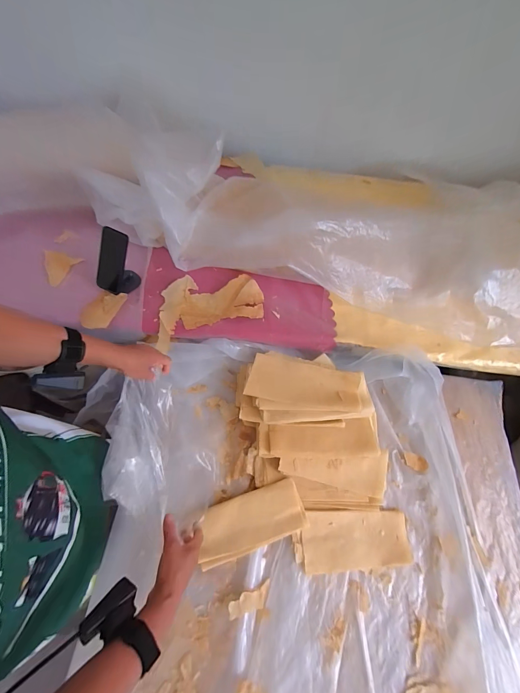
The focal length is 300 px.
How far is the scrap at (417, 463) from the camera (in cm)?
79.4
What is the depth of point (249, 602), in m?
0.622
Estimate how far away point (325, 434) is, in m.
0.726
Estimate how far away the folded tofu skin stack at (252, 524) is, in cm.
69.1
